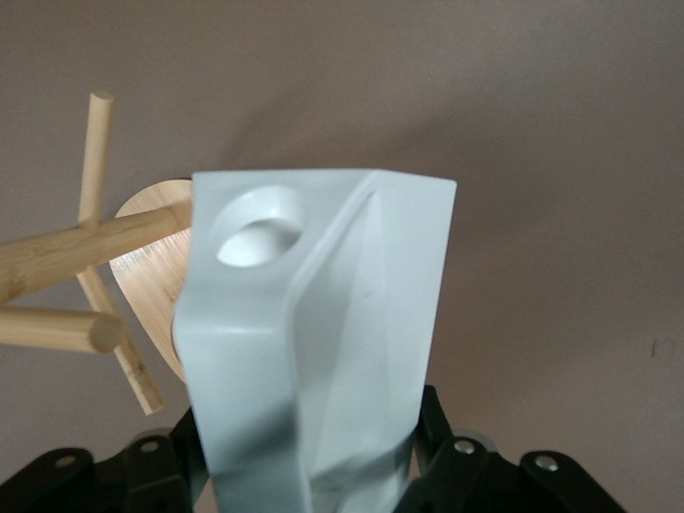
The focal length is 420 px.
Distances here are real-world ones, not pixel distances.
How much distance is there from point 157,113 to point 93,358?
9.24 inches

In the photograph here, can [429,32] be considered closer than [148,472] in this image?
No

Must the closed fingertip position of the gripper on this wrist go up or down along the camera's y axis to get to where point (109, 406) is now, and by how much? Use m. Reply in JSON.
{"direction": "down", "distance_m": 0.079}

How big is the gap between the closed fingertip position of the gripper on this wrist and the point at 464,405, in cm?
30.4

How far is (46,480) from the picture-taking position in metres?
0.095

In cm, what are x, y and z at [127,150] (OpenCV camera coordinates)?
(-18.7, -9.5, 35.3)

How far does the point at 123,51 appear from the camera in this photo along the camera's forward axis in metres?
0.338

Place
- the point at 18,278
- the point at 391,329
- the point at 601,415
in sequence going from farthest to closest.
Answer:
the point at 601,415, the point at 18,278, the point at 391,329

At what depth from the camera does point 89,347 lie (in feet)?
0.295

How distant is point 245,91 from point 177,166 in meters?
0.087

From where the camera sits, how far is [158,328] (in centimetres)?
37.5

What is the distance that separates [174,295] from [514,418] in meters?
0.361

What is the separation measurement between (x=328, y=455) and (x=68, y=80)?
1.209ft

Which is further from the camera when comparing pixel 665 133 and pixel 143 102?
pixel 665 133

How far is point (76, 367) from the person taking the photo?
0.389m

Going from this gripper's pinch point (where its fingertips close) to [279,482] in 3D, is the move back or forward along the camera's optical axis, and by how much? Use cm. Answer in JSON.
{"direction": "back", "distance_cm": 5.6}

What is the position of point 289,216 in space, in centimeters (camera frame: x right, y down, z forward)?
(-1.5, -1.2, 11.2)

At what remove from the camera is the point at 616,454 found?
0.448m

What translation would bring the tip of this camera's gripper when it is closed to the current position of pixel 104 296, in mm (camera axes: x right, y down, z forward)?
(-120, -43, 58)

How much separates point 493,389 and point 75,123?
45.9 cm

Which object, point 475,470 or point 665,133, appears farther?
point 665,133

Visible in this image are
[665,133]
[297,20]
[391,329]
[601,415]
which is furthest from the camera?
[601,415]

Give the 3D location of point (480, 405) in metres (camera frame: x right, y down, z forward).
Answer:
(0.139, 0.149, 0.425)

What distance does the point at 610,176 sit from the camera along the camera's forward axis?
15.19 inches

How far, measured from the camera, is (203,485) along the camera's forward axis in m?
0.127

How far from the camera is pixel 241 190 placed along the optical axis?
0.357 feet

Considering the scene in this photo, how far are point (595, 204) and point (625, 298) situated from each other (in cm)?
10.3
